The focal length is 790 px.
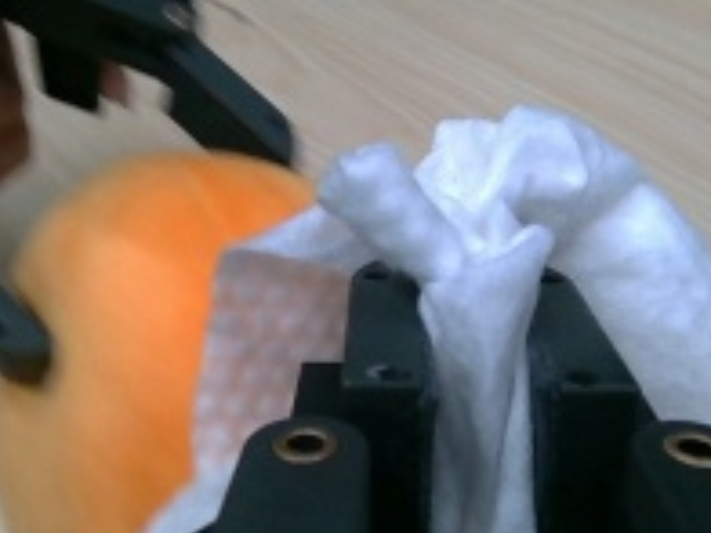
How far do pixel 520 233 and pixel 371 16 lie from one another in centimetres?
33.2

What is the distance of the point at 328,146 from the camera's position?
328 mm

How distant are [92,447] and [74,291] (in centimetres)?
2.8

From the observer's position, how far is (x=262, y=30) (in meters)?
0.402

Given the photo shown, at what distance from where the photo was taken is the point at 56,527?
0.121 meters

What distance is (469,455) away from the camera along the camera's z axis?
0.275ft

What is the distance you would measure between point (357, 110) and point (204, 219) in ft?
0.725

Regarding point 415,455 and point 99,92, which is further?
point 99,92

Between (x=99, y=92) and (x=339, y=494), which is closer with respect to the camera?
(x=339, y=494)

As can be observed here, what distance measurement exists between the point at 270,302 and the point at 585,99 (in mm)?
259

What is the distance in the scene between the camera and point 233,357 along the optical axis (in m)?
0.107

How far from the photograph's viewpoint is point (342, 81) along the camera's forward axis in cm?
36.0

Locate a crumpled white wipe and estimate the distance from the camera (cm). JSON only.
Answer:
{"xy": [491, 237], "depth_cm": 9.6}

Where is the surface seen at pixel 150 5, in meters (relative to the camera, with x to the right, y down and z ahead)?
(-0.048, -0.061, 0.185)

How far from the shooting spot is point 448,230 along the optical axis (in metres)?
0.092

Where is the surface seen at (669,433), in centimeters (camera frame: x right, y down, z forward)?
(2.8, 1.5, 6.8)

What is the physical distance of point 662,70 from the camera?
338 mm

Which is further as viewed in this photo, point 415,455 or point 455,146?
point 455,146
